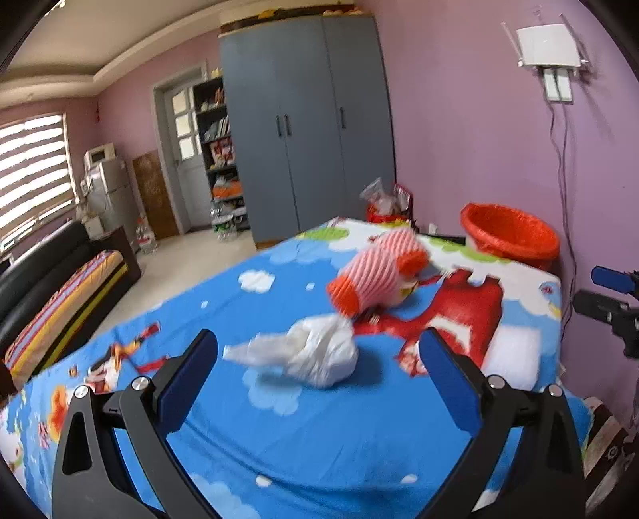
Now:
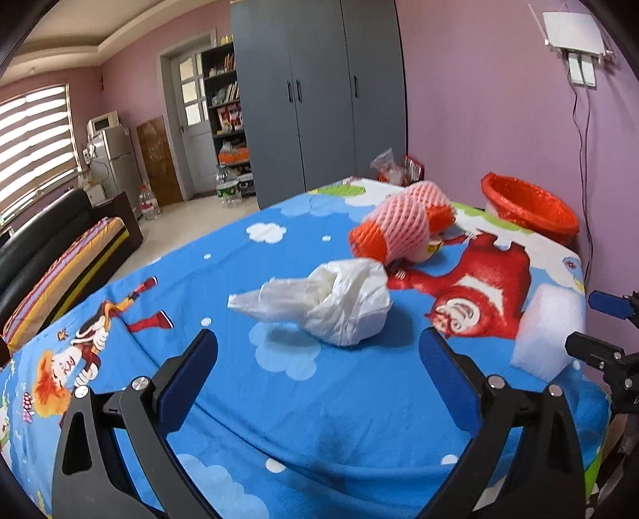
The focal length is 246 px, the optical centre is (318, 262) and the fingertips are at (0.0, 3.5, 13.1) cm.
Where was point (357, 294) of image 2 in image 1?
[326, 347]
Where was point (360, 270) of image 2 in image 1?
[329, 328]
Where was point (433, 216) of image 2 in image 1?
[406, 263]
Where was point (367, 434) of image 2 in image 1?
[339, 458]
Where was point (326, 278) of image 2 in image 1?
[301, 334]
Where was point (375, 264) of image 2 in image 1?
[343, 320]
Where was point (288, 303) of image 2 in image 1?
[272, 355]
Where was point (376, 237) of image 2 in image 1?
[348, 291]
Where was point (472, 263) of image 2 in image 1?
[444, 303]
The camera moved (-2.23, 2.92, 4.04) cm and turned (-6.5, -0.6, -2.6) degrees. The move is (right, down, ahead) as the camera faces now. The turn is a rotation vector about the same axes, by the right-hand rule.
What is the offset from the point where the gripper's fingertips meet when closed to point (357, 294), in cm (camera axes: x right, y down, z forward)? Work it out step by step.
In image 1: (326, 347)
Lens distortion: small
Without the rotation = (326, 347) rotated by (6.5, 0.6, 2.6) degrees = (325, 317)
Shift in x = 325 - 357 = -32 px
Pixels from centre = 325 - 318 = 7 px
Depth = (focal length · move right - pixels from centre · move ahead) / shift = (246 · (-2.23) - 7 · 4.04) / (-32) = (-548.58 - 28.28) / (-32) = -576.86 / (-32) = 18.0 cm
Right of the camera = (x - centre x) · depth / focal length = (357 - 318) · 18.0 / 246 = 2.9 cm
Down from the camera = (y - centre y) · depth / focal length = (294 - 262) · 18.0 / 246 = 2.3 cm
Offset = (right, down, depth) - fingertips = (2.9, 2.3, 18.0) - (0.0, 3.5, 13.1) = (2.9, -1.2, 4.9) cm
Between the fingers? no
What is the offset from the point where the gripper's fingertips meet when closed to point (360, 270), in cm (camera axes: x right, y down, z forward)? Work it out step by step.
In image 1: (329, 328)
Lens distortion: small
Without the rotation = (329, 328) rotated by (6.5, 0.6, 2.6) degrees = (329, 299)
Shift in x = 329 - 360 = -31 px
Pixels from centre = 329 - 318 = 11 px
Depth = (focal length · move right - pixels from centre · move ahead) / shift = (246 · (-2.23) - 11 · 4.04) / (-31) = (-548.58 - 44.44) / (-31) = -593.02 / (-31) = 19.1 cm
Right of the camera = (x - centre x) · depth / focal length = (360 - 318) · 19.1 / 246 = 3.3 cm
Down from the camera = (y - centre y) · depth / focal length = (270 - 262) · 19.1 / 246 = 0.6 cm
Offset = (right, down, depth) - fingertips = (3.3, 0.6, 19.1) - (0.0, 3.5, 13.1) = (3.3, -2.9, 6.0) cm
Between the fingers? no
